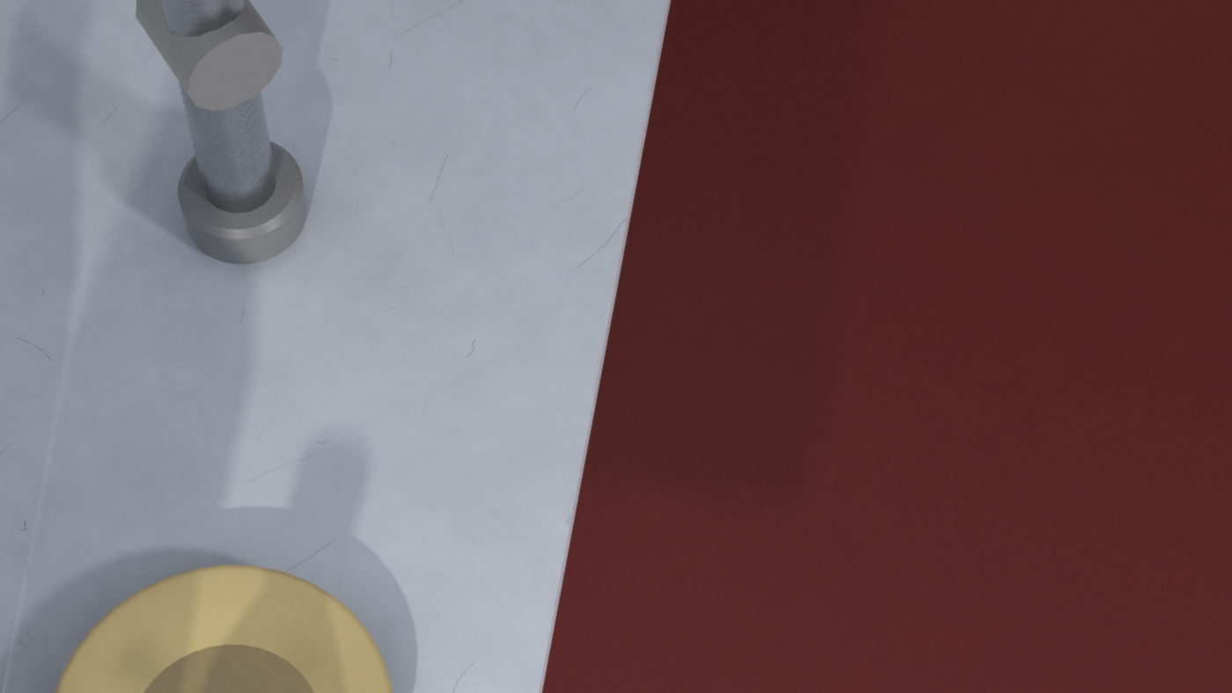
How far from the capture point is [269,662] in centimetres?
115.5

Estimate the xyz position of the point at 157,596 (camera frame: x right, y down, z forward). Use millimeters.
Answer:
(-243, 133, 1156)

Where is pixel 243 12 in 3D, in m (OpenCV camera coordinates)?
(-0.193, -0.173, 1.131)

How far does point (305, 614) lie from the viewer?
115.7 cm

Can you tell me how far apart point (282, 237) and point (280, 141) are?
0.085m

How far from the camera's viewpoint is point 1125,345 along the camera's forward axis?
223.2cm

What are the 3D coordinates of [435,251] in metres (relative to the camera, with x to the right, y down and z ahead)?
(-0.107, -0.056, 1.294)

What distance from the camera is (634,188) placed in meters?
1.336

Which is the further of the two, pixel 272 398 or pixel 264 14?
pixel 264 14

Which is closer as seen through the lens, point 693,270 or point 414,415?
point 414,415

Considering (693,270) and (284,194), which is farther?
(693,270)

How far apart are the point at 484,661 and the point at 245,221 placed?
296mm

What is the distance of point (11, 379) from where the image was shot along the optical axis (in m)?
1.241

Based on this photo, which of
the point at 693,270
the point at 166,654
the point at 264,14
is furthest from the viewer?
the point at 693,270

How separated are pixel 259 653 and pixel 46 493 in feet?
0.516

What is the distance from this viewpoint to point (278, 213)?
49.69 inches

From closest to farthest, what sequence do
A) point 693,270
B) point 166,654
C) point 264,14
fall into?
1. point 166,654
2. point 264,14
3. point 693,270

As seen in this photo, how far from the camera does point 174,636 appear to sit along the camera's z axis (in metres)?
1.156

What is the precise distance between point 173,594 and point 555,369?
0.252 metres

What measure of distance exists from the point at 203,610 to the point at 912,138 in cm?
136.1

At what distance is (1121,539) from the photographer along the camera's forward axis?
6.956 feet

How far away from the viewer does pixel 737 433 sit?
7.107ft

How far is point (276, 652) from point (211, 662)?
0.113ft
